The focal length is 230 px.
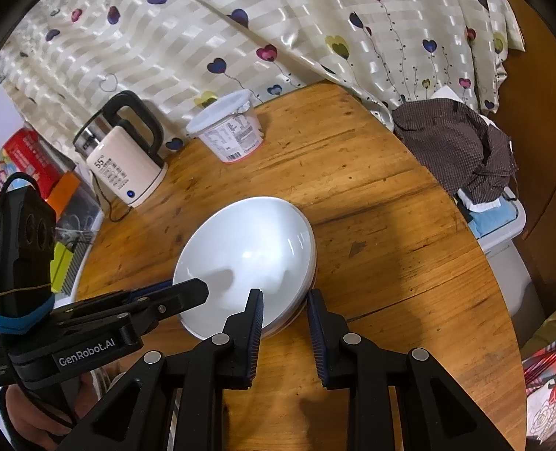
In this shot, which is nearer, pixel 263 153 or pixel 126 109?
pixel 263 153

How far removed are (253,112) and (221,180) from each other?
0.119 meters

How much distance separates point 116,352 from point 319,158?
0.276m

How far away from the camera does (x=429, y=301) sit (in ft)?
0.426

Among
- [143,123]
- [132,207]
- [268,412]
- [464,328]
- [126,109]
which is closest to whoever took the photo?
[464,328]

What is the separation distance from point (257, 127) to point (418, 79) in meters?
0.558

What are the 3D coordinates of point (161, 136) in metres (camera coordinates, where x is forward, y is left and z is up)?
(0.423, 0.255, 0.197)

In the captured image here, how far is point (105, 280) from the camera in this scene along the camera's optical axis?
34.8 cm

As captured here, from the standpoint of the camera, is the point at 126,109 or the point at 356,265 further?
the point at 126,109

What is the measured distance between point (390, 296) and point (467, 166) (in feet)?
1.487

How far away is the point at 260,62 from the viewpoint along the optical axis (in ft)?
1.461

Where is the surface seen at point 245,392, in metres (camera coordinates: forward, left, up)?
(0.146, 0.028, -0.135)

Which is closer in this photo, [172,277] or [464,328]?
[464,328]

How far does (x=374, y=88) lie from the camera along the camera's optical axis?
46.7 cm

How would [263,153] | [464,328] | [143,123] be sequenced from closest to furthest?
[464,328] < [263,153] < [143,123]

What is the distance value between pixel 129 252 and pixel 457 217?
1.583 feet

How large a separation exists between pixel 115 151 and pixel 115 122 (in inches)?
2.76

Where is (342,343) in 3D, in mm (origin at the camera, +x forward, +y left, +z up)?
(72, -24, -43)

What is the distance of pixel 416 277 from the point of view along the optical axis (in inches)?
5.71

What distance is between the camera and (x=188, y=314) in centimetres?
14.7

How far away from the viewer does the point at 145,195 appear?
449 mm

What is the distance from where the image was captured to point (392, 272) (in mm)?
156

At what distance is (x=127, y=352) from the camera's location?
7.3cm
